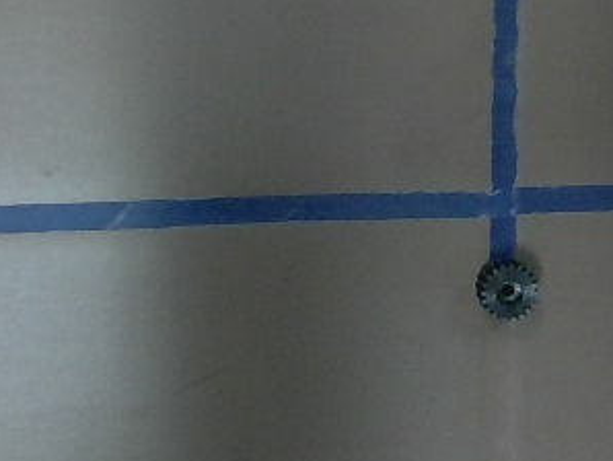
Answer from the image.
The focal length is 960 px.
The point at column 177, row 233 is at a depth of 34 centimeters.
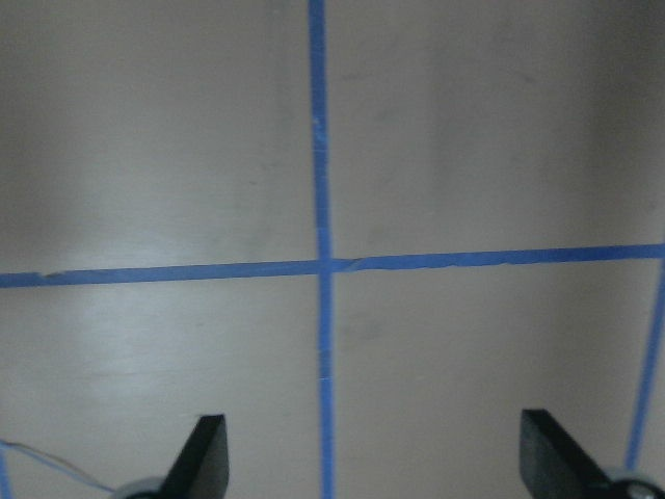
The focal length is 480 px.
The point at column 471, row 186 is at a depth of 32 centimeters.
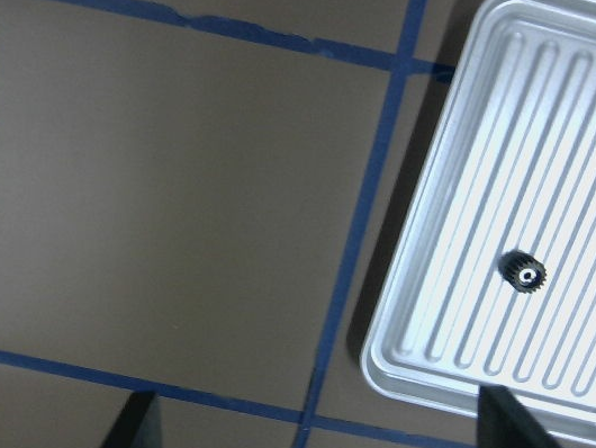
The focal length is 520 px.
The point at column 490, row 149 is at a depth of 31 centimeters.
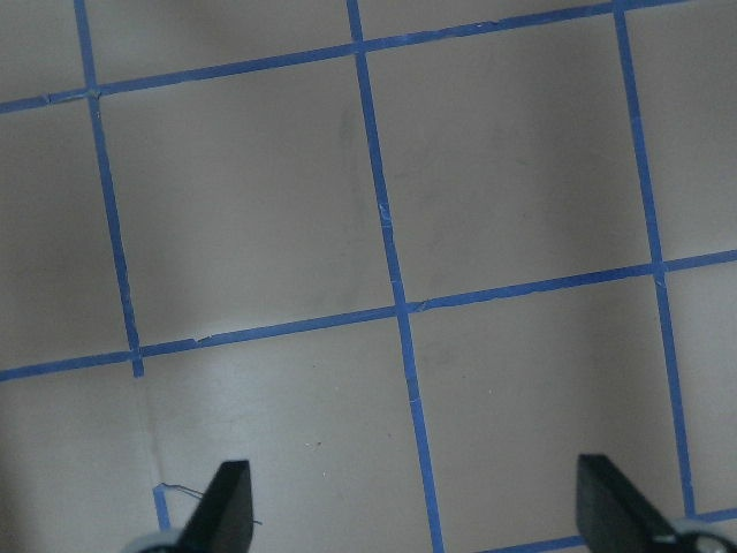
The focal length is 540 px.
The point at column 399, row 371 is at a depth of 49 centimeters.
